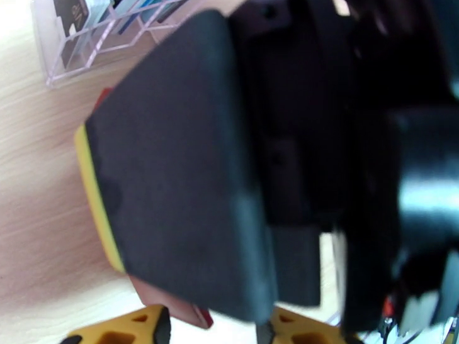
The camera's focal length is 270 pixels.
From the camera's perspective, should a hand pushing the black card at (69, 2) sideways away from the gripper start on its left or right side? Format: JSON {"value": "right"}
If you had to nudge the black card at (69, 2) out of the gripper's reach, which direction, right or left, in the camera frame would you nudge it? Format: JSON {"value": "left"}
